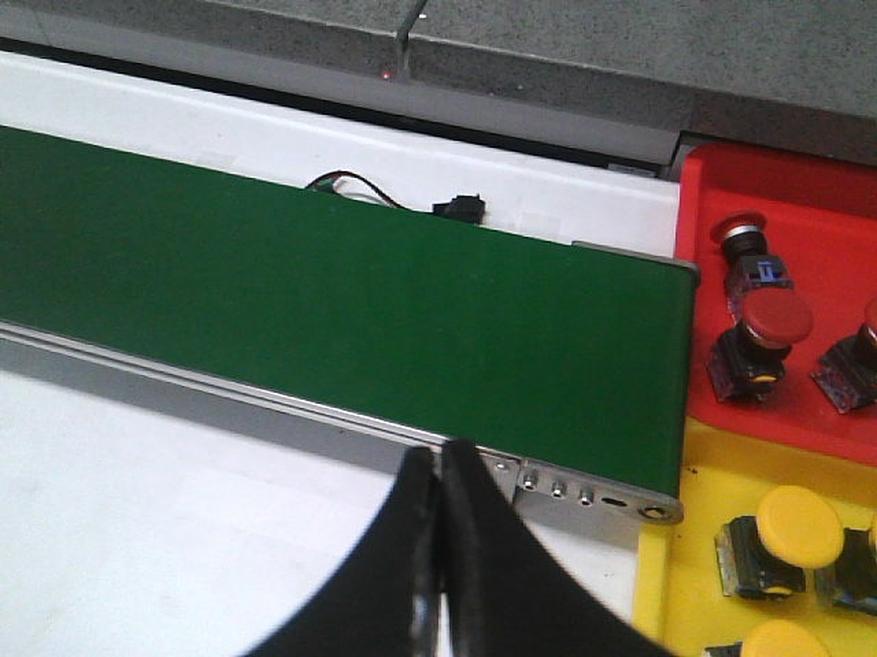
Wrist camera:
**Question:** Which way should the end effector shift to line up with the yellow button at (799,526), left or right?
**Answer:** right

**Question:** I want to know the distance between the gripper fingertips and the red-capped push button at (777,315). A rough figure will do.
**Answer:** about 33cm

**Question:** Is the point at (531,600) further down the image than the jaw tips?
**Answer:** yes

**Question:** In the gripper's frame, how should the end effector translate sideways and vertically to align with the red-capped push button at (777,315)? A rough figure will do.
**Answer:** 19cm right and 6cm down

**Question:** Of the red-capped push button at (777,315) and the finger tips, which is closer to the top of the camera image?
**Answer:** the red-capped push button at (777,315)

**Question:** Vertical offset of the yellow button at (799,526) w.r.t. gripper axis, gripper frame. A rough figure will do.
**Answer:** 13cm down

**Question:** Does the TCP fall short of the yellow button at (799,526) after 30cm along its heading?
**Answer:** no

